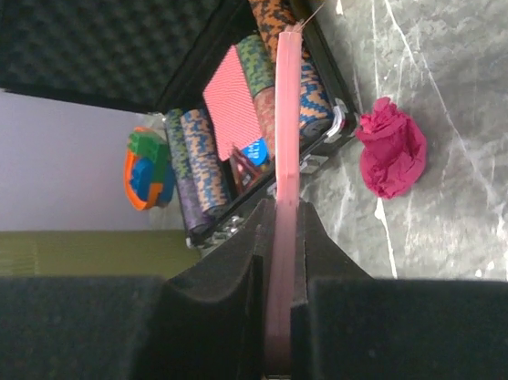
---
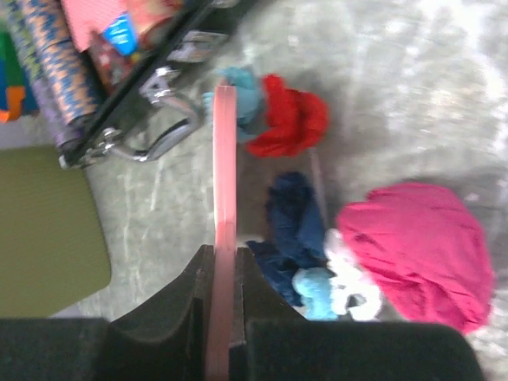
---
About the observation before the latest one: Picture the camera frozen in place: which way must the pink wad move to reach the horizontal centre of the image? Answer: Left
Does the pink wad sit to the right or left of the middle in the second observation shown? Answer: Right
